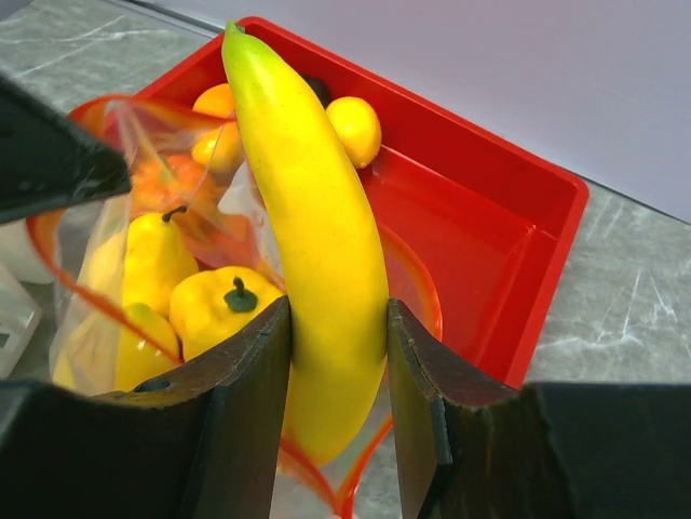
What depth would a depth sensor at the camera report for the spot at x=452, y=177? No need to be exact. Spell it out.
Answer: Fifty-one centimetres
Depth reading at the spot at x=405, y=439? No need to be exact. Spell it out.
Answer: Nine centimetres
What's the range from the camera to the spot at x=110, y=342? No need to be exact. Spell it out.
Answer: Twenty-four centimetres
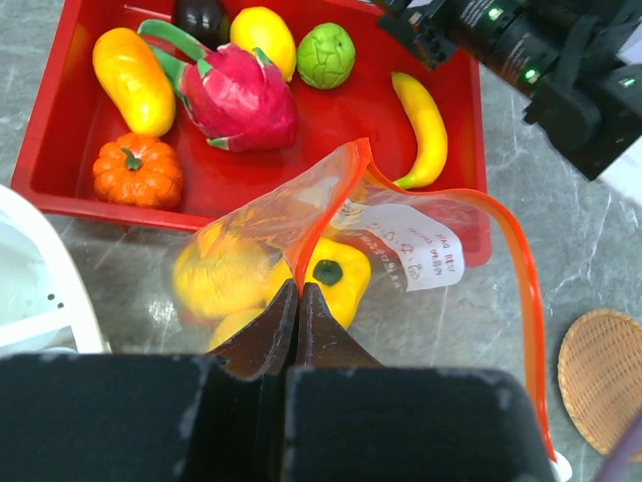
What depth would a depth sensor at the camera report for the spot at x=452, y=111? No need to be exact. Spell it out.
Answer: Fifty centimetres
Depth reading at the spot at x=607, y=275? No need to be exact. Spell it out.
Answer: Fifty-five centimetres
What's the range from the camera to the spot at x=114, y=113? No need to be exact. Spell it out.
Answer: Forty-one centimetres
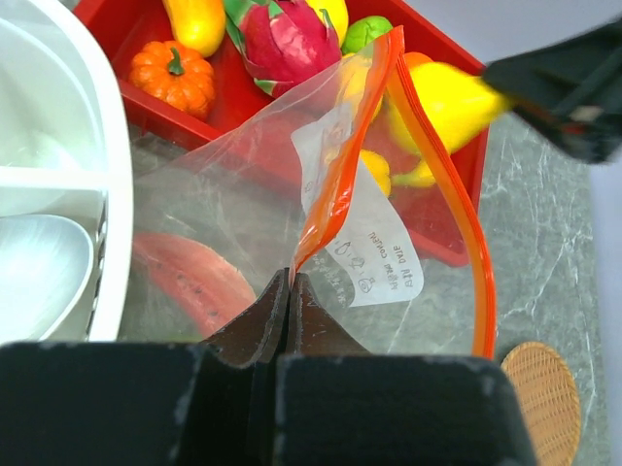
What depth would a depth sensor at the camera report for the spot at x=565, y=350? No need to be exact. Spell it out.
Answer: Sixty centimetres
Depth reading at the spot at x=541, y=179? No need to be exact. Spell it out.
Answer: Sixty-six centimetres
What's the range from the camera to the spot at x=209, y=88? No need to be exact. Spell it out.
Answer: Thirty-five centimetres
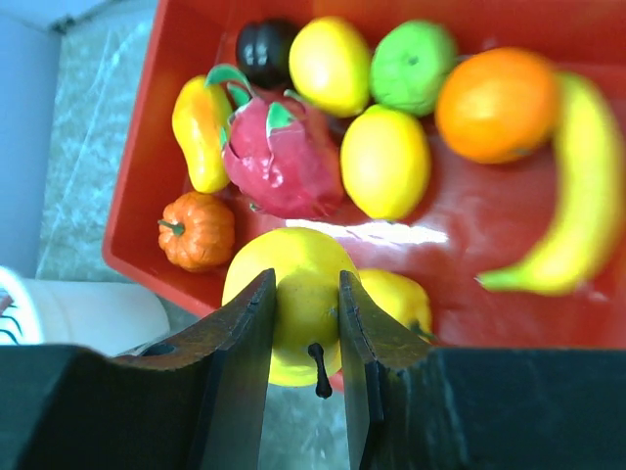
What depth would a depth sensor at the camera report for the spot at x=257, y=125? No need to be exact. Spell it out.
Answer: Twenty-nine centimetres
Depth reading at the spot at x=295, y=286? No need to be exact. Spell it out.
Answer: Fifteen centimetres
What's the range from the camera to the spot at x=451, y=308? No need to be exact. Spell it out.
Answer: Thirty-one centimetres
